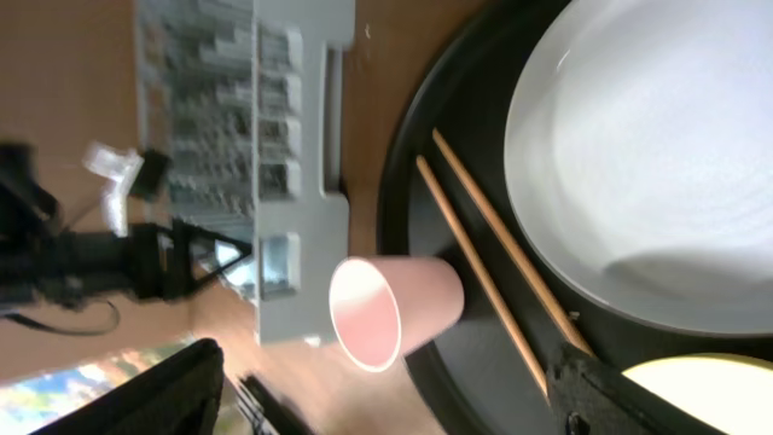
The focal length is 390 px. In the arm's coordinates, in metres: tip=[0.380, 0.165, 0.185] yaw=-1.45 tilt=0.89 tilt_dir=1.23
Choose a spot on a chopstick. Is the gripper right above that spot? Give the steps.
Chopstick: at (570, 332)
Where the gripper would land: (631, 262)
Gap right in the image ~ -0.031 m
Gap up in the image ~ -0.050 m
Image right, in the arm's axes = (cos(yaw), sin(yaw)) = (cos(-1.45), sin(-1.45)) = (0.121, -0.993)
Image up, in the arm's axes = (-sin(yaw), cos(yaw)) = (0.993, 0.121)
Move = gap right * image right + gap up * image up = -0.031 * (0.121, -0.993) + (-0.050) * (0.993, 0.121) = (-0.053, 0.025) m
New position = tip + move = (0.380, 0.165) + (-0.053, 0.025) = (0.327, 0.190) m
Length of the move = sqrt((-0.053)**2 + 0.025**2) = 0.059 m
Lined up (within 0.02 m)? 0.059 >= 0.02, so no
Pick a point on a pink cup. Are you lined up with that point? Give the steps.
Pink cup: at (395, 294)
Where the gripper would land: (631, 262)
Gap right in the image ~ -0.112 m
Gap up in the image ~ -0.028 m
Image right, in the arm's axes = (cos(yaw), sin(yaw)) = (cos(-1.45), sin(-1.45)) = (0.121, -0.993)
Image up, in the arm's axes = (-sin(yaw), cos(yaw)) = (0.993, 0.121)
Move = gap right * image right + gap up * image up = -0.112 * (0.121, -0.993) + (-0.028) * (0.993, 0.121) = (-0.041, 0.108) m
New position = tip + move = (0.380, 0.165) + (-0.041, 0.108) = (0.339, 0.273) m
Length of the move = sqrt((-0.041)**2 + 0.108**2) = 0.116 m
Lined up (within 0.02 m)? 0.116 >= 0.02, so no
